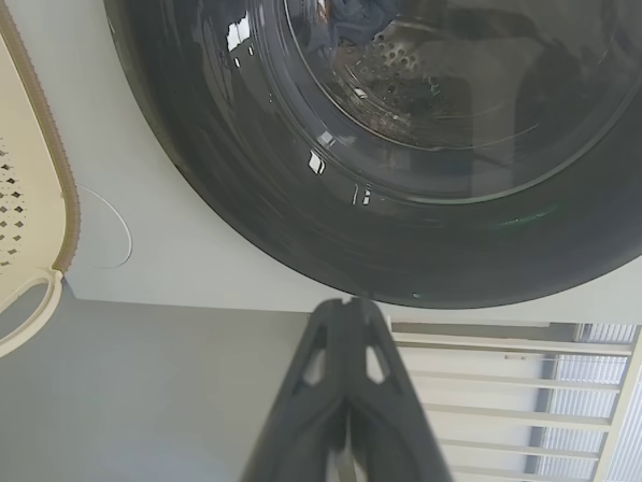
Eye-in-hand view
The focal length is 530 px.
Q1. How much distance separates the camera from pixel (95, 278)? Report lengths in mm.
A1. Its depth is about 596 millimetres.

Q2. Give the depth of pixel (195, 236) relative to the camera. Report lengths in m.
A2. The camera is 0.529 metres from pixel (195, 236).

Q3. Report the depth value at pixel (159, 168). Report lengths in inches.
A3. 19.3 inches from the camera.

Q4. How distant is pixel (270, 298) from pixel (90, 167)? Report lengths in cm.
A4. The distance is about 21.4 centimetres.

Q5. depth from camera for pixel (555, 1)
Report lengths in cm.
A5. Around 36.3 centimetres.

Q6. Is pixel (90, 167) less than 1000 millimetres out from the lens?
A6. Yes.

